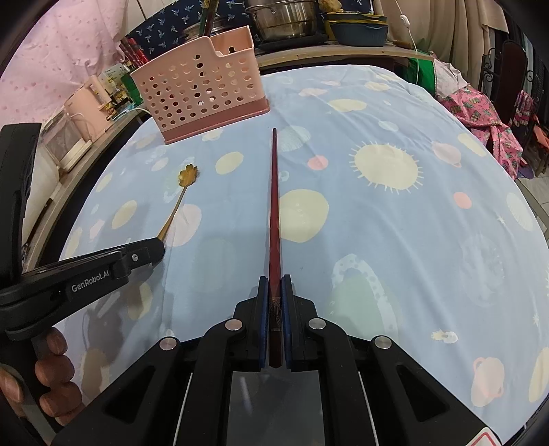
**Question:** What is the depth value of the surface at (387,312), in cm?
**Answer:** 10.4 cm

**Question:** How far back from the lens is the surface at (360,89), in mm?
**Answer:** 275 mm

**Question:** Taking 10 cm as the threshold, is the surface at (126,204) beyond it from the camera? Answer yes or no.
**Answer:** yes

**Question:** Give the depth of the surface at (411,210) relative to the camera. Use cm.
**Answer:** 13.5 cm

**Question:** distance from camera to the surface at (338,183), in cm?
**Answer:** 16.5 cm

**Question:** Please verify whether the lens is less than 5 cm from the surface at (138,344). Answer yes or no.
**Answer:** no

